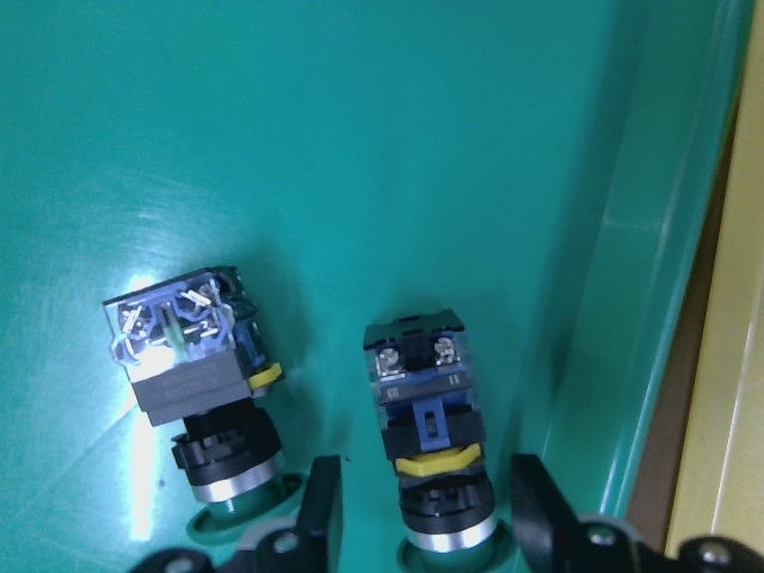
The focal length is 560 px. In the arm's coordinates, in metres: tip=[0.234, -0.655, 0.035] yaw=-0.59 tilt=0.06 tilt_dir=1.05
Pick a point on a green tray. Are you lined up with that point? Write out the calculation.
Green tray: pixel (503, 161)
Going straight down, the gripper lands at: (424, 481)
Error right in the image ~ 0.028 m
Error up in the image ~ 0.097 m
Image right, in the arm's axes = (cos(yaw), sin(yaw)) = (cos(-0.59), sin(-0.59)) = (0.831, -0.556)
Image up, in the arm's axes = (-sin(yaw), cos(yaw)) = (0.556, 0.831)
Move = error right * image right + error up * image up = 0.028 * (0.831, -0.556) + 0.097 * (0.556, 0.831) = (0.077, 0.065) m
Goal = tip + move = (0.234, -0.655) + (0.077, 0.065) = (0.311, -0.590) m
Length of the move = sqrt(0.077**2 + 0.065**2) = 0.101 m
Lined up (within 0.02 m)? 0.101 >= 0.02, so no
